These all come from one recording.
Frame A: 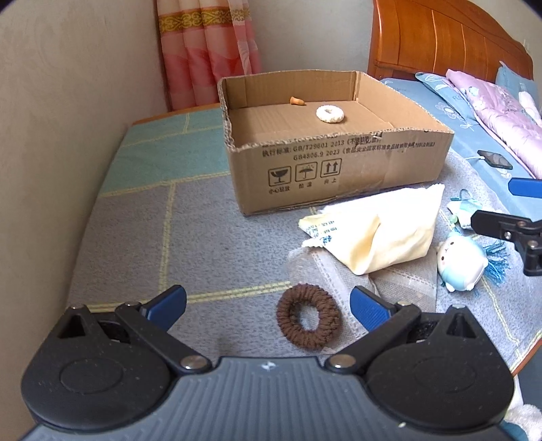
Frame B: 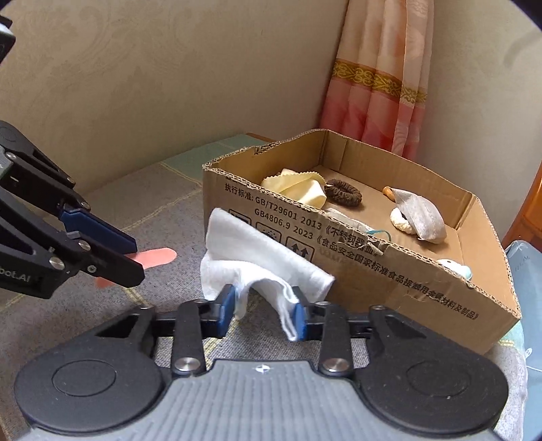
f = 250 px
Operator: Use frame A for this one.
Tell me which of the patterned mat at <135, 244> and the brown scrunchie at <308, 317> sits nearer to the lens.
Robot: The brown scrunchie.
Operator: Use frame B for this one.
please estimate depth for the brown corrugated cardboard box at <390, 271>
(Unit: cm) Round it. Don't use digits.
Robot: Thirteen centimetres.
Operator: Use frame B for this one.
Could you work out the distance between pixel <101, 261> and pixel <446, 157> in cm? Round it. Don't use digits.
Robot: One hundred twenty-two centimetres.
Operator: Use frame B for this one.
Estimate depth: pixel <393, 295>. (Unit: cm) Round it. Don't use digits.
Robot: Fourteen centimetres.
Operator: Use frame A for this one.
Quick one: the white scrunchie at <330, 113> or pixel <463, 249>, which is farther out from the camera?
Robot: The white scrunchie at <330, 113>.
